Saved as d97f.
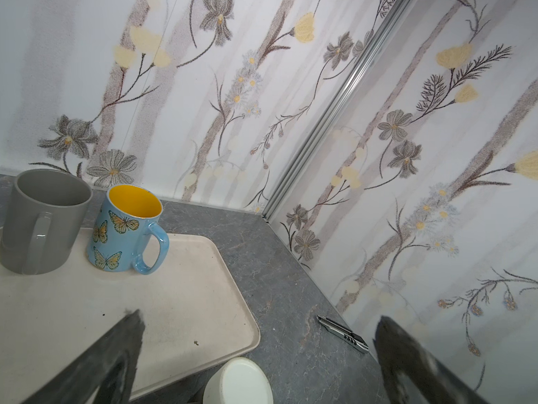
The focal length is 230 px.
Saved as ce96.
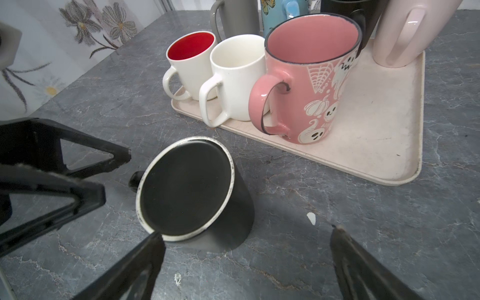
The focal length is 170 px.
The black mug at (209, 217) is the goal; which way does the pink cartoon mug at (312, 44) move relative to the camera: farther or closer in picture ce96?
closer

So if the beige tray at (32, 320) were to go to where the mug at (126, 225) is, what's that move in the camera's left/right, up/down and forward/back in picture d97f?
right 0.073 m / up 0.096 m / forward 0.068 m

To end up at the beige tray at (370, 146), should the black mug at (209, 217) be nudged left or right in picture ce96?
right

